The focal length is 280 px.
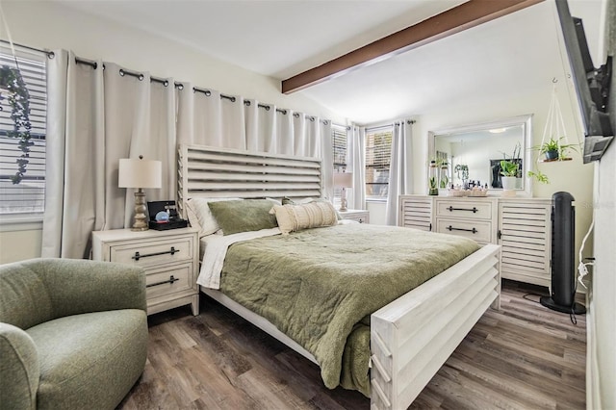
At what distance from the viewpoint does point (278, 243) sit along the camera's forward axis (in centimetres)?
227

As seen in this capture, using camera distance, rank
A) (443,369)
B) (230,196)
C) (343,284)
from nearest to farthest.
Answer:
1. (343,284)
2. (443,369)
3. (230,196)

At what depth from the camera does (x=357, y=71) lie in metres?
3.54

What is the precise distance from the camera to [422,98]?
400cm

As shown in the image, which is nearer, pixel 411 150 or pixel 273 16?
pixel 273 16

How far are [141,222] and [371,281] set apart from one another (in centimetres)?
209

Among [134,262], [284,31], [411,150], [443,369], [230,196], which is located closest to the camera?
[443,369]

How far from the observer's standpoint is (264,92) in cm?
374

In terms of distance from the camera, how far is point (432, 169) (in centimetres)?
431

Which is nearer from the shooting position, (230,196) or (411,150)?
(230,196)

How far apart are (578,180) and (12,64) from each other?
5.31m

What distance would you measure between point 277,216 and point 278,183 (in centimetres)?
110

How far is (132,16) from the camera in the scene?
99.1 inches

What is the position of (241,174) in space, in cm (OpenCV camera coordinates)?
(-82, -37, 344)

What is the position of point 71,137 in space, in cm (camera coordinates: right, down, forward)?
(-191, -55, 226)

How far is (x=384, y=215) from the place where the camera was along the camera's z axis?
4.99 metres

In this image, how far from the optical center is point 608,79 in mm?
814

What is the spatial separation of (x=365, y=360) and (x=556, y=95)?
3829mm

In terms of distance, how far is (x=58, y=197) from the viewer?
221 cm

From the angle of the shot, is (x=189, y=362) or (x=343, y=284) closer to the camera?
(x=343, y=284)

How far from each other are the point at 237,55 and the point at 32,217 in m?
2.47

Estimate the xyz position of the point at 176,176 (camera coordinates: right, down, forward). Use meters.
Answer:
(-1.39, -0.30, 2.96)

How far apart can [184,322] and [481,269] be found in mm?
2428
